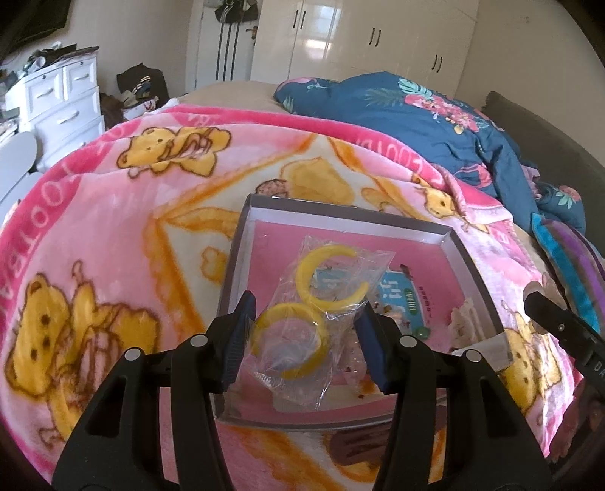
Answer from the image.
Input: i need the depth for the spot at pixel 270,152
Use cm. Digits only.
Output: 43
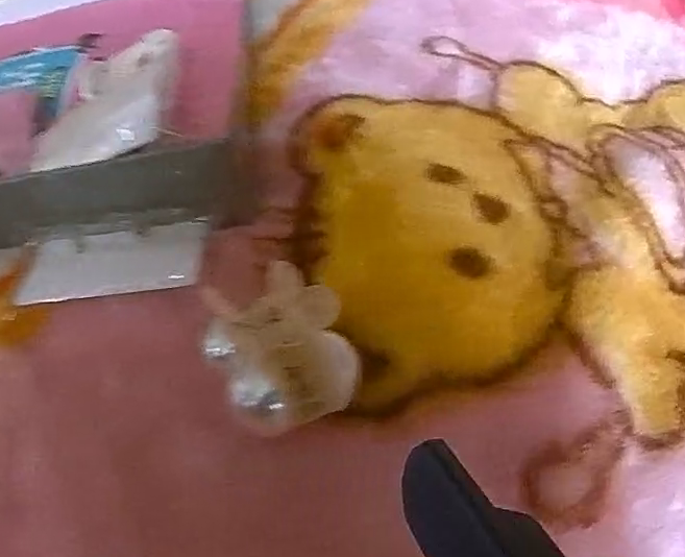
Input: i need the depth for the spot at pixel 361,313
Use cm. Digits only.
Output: 20
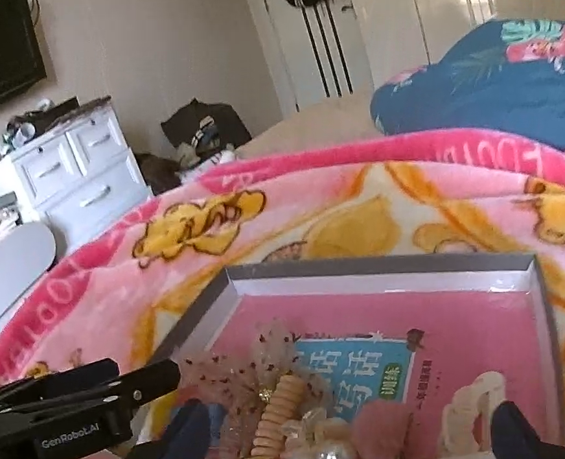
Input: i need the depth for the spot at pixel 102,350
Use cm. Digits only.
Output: 42
